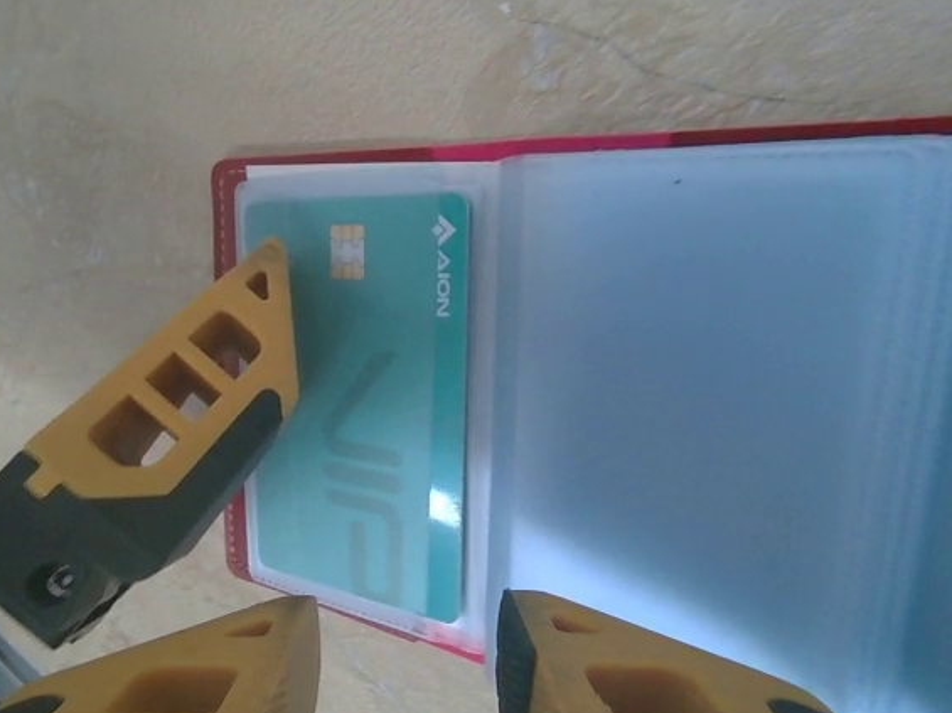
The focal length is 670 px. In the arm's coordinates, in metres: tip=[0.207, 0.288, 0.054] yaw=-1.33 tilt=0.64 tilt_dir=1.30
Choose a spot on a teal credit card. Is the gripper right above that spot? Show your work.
Teal credit card: pixel (379, 405)
Going straight down, the gripper lands at: (522, 537)
Offset right in the picture ≈ -0.032 m
Offset up in the picture ≈ 0.022 m
Picture right, in the arm's axes = (cos(yaw), sin(yaw)) = (cos(-1.33), sin(-1.33)) = (0.238, -0.971)
Picture up, in the arm's axes = (-sin(yaw), cos(yaw)) = (0.971, 0.238)
Move = offset right × picture right + offset up × picture up = -0.032 × (0.238, -0.971) + 0.022 × (0.971, 0.238) = (0.014, 0.036) m
New position = tip + move = (0.207, 0.288) + (0.014, 0.036) = (0.221, 0.324) m
Distance to move = √(0.014² + 0.036²) = 0.039 m
Lined up (within 0.02 m)? 0.039 ≥ 0.02, so no
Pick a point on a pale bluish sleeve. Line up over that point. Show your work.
Pale bluish sleeve: pixel (716, 405)
Going straight down, the gripper lands at: (522, 537)
Offset right in the picture ≈ 0.032 m
Offset up in the picture ≈ 0.029 m
Picture right, in the arm's axes = (cos(yaw), sin(yaw)) = (cos(-1.33), sin(-1.33)) = (0.238, -0.971)
Picture up, in the arm's axes = (-sin(yaw), cos(yaw)) = (0.971, 0.238)
Move = offset right × picture right + offset up × picture up = 0.032 × (0.238, -0.971) + 0.029 × (0.971, 0.238) = (0.036, -0.024) m
New position = tip + move = (0.207, 0.288) + (0.036, -0.024) = (0.243, 0.264) m
Distance to move = √(0.036² + (-0.024)²) = 0.043 m
Lined up before the move (within 0.02 m)? 0.043 ≥ 0.02, so no
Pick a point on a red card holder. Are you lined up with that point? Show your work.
Red card holder: pixel (363, 159)
Going straight down, the gripper lands at: (522, 537)
Offset right in the picture ≈ -0.039 m
Offset up in the picture ≈ 0.071 m
Picture right, in the arm's axes = (cos(yaw), sin(yaw)) = (cos(-1.33), sin(-1.33)) = (0.238, -0.971)
Picture up, in the arm's axes = (-sin(yaw), cos(yaw)) = (0.971, 0.238)
Move = offset right × picture right + offset up × picture up = -0.039 × (0.238, -0.971) + 0.071 × (0.971, 0.238) = (0.060, 0.055) m
New position = tip + move = (0.207, 0.288) + (0.060, 0.055) = (0.267, 0.343) m
Distance to move = √(0.060² + 0.055²) = 0.081 m
Lined up (within 0.02 m)? 0.081 ≥ 0.02, so no
